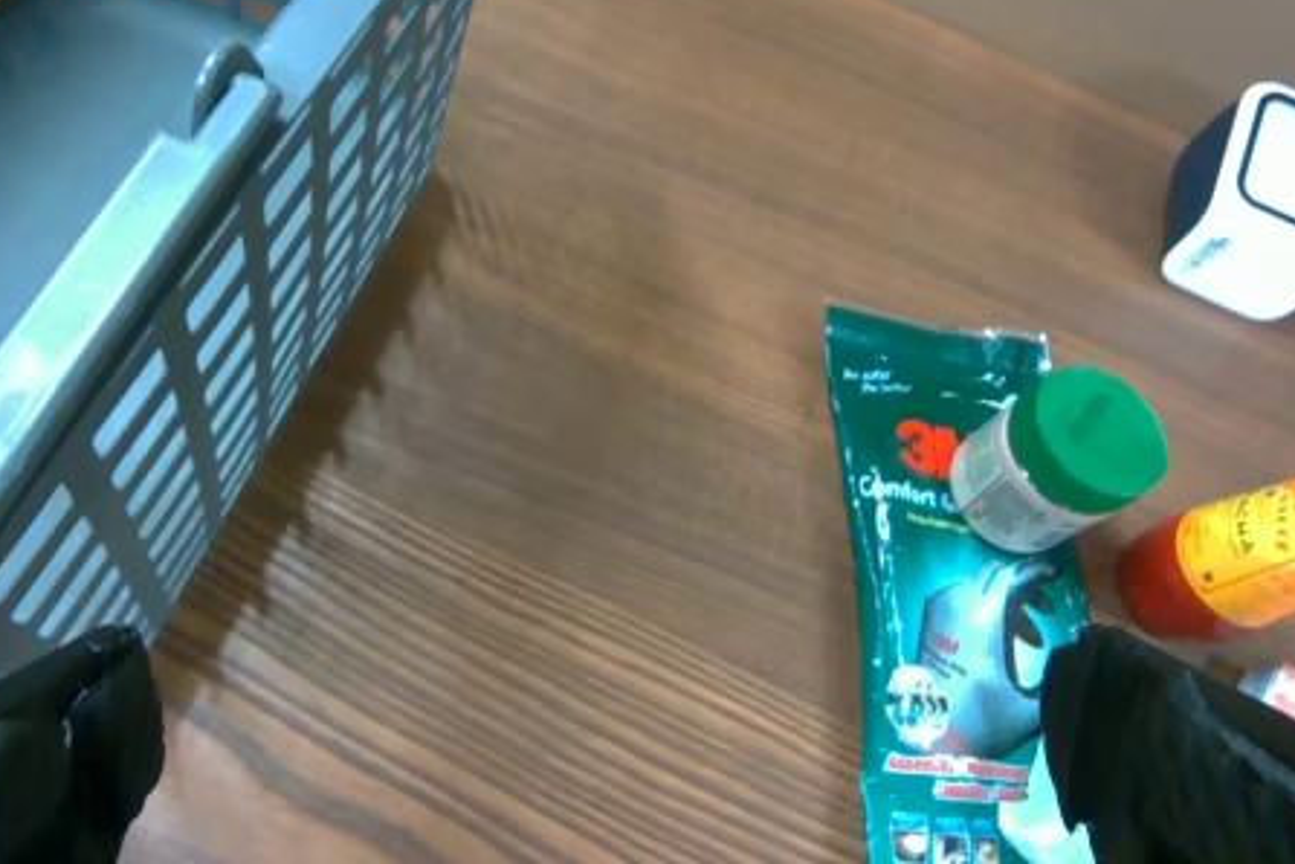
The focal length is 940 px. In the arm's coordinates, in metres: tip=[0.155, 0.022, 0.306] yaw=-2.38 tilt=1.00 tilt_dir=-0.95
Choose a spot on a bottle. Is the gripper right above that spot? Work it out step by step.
Bottle: at (1270, 549)
Where the gripper would land: (426, 835)
Offset right in the image ≈ 0.347 m
Offset up in the image ≈ 0.112 m
Image right, in the arm's axes = (cos(yaw), sin(yaw)) = (cos(-2.38), sin(-2.38)) = (-0.724, -0.690)
Image up, in the arm's axes = (-sin(yaw), cos(yaw)) = (0.690, -0.724)
Move = offset right × image right + offset up × image up = 0.347 × (-0.724, -0.690) + 0.112 × (0.690, -0.724) = (-0.174, -0.321) m
Target = tip + move = (0.155, 0.022) + (-0.174, -0.321) = (-0.019, -0.299) m
Length of the move = √((-0.174)² + (-0.321)²) = 0.365 m
Lined up (within 0.02 m)? 0.365 ≥ 0.02, so no
